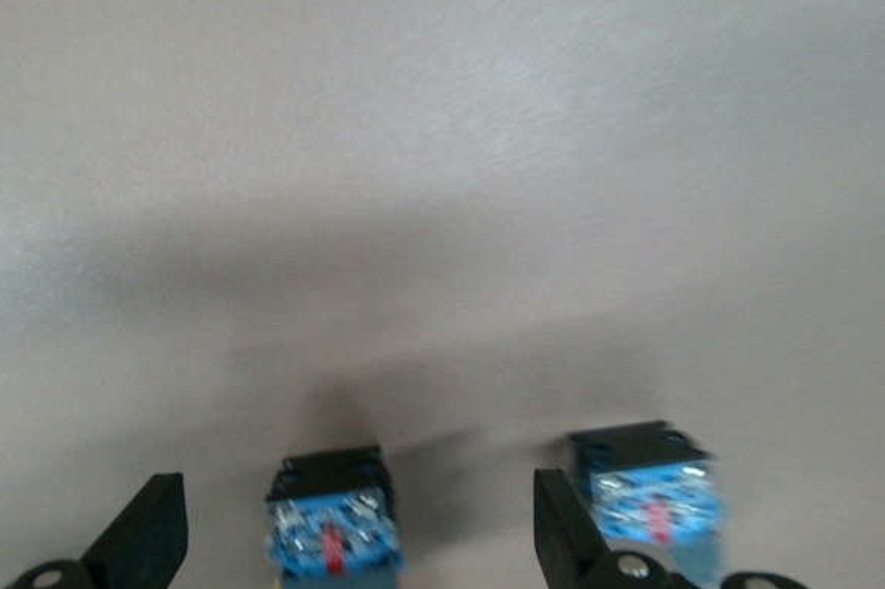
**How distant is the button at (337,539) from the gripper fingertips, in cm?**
1.6 centimeters.

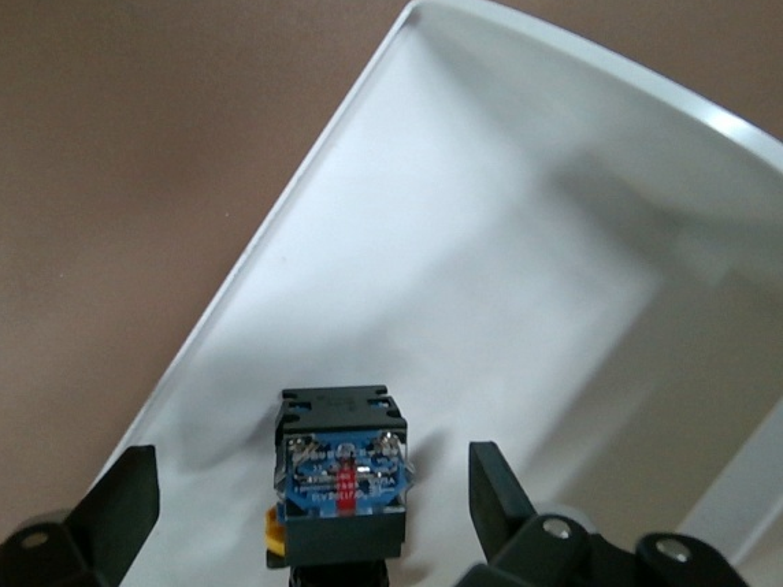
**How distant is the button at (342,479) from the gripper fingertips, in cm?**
2.4 centimeters.

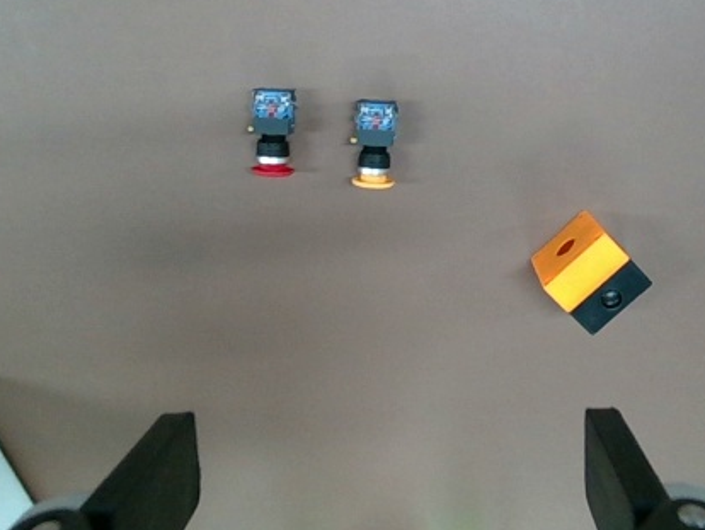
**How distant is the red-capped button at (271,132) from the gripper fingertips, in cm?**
44.1 centimeters.

